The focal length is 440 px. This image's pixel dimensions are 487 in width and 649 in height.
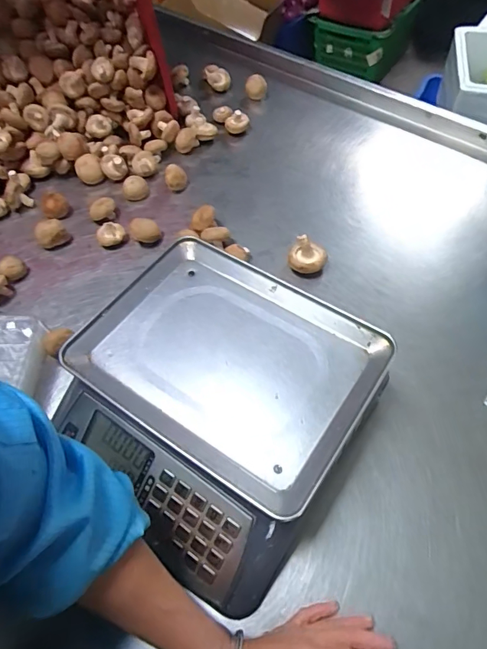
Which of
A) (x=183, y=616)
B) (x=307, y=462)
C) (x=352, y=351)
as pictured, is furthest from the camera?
(x=352, y=351)

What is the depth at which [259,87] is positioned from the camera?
95.2 centimetres

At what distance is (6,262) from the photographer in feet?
2.33

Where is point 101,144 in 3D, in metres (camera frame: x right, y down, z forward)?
(-0.268, -0.345, 0.851)

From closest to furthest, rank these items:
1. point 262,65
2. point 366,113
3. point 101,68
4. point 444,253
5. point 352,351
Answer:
point 352,351 → point 444,253 → point 101,68 → point 366,113 → point 262,65

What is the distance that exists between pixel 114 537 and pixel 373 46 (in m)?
2.36

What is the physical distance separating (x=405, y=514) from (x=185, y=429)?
0.28 metres

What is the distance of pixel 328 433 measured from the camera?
45.1 centimetres

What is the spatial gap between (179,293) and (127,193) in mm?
343

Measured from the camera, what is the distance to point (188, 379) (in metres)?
0.51

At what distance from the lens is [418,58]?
91.71 inches

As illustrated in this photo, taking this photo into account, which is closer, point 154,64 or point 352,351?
point 352,351

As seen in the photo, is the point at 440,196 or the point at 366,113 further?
the point at 366,113

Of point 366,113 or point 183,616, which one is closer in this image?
point 183,616

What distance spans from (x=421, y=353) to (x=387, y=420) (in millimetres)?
118

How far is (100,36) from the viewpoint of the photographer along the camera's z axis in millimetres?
825

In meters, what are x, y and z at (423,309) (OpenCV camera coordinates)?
(0.277, -0.023, 0.653)

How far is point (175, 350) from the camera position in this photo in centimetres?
53.2

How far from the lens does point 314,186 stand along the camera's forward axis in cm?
81.4

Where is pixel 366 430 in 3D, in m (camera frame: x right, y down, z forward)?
(0.162, 0.139, 0.562)

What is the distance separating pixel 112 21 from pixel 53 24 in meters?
0.11

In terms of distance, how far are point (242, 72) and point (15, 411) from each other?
3.176 feet

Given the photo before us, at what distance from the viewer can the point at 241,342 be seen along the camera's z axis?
1.739 ft
